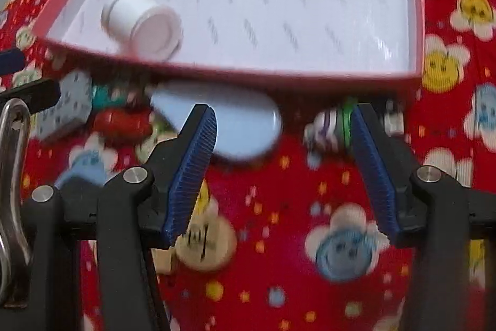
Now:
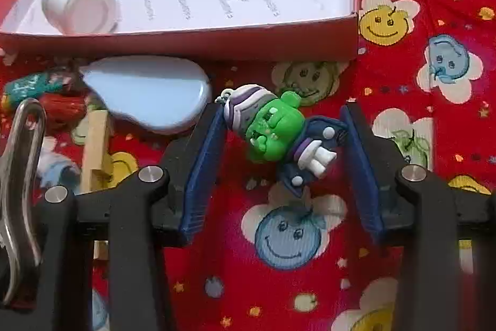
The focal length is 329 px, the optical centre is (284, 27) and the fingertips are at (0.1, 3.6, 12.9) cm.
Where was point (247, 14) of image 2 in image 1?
[313, 49]
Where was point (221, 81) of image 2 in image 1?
[290, 114]
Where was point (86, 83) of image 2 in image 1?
[153, 103]
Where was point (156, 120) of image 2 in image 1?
[228, 148]
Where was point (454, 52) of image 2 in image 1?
out of view
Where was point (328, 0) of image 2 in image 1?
[390, 44]
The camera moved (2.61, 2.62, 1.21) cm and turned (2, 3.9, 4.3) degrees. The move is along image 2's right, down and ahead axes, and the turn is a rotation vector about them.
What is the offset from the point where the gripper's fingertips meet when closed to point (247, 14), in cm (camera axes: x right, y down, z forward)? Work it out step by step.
In image 1: (313, 49)
Lens distortion: small
Corrected for the turn = (313, 49) rotated by (-2, -3.9, -4.3) degrees = (293, 59)
Parallax in x = 293 - 247 = 46 px
Pixels from centre = 293 - 284 = 9 px
Depth = (focal length * move right - pixels from centre * move ahead) / parallax = (329 * 2.61 - 9 * 1.21) / 46 = (858.69 - 10.89) / 46 = 847.8 / 46 = 18.4 cm
Right of the camera = (x - centre x) * depth / focal length = (247 - 284) * 18.4 / 329 = -2.1 cm
Down from the camera = (y - centre y) * depth / focal length = (14 - 27) * 18.4 / 329 = -0.7 cm
Offset = (right, down, depth) - fingertips = (-2.1, -0.7, 18.4) - (0.1, 3.6, 12.9) = (-2.2, -4.3, 5.5) cm
Between the fingers? no
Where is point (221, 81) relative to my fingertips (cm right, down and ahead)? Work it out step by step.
In image 1: (290, 114)
Lens distortion: small
Corrected for the turn = (290, 114) rotated by (-2, -3.9, -4.3) degrees = (275, 127)
Parallax in x = 275 - 221 = 54 px
Pixels from centre = 275 - 284 = -9 px
Depth = (focal length * move right - pixels from centre * move ahead) / parallax = (329 * 2.61 - (-9) * 1.21) / 54 = (858.69 - (-10.89)) / 54 = 869.58 / 54 = 16.1 cm
Right of the camera = (x - centre x) * depth / focal length = (221 - 284) * 16.1 / 329 = -3.1 cm
Down from the camera = (y - centre y) * depth / focal length = (81 - 27) * 16.1 / 329 = 2.6 cm
Offset = (right, down, depth) - fingertips = (-3.1, 2.6, 16.1) - (0.1, 3.6, 12.9) = (-3.2, -1.0, 3.2) cm
Between the fingers? no
